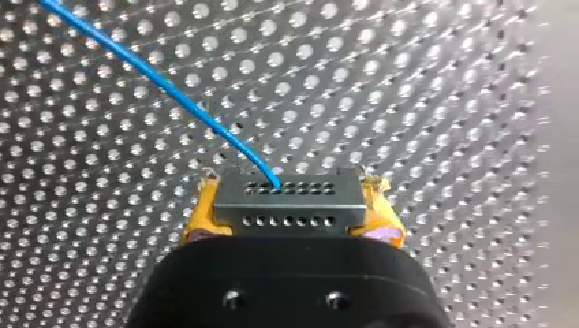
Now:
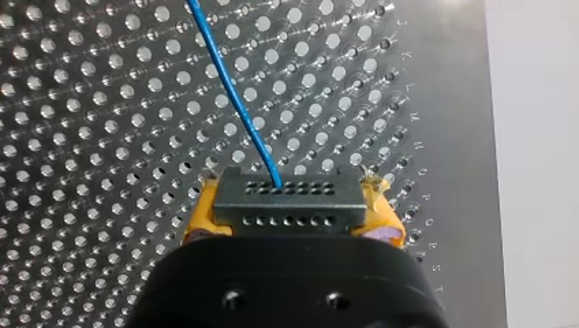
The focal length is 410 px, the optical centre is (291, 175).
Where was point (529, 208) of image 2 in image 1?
out of view
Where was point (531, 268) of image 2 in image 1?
out of view
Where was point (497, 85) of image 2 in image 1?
out of view
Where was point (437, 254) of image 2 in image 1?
[540, 231]
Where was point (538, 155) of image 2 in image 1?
out of view
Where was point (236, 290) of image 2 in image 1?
on the gripper
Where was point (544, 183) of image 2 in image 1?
out of view
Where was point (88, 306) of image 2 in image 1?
hidden
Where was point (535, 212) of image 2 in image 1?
out of view
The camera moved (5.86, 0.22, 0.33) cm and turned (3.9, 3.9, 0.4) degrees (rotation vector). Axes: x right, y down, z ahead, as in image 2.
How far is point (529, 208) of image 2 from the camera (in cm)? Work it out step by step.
Same point in image 1: out of view, so can't triangulate
Depth ≈ 33.3 cm
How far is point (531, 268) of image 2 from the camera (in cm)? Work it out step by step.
Same point in image 1: out of view, so can't triangulate
Depth ≈ 35.0 cm
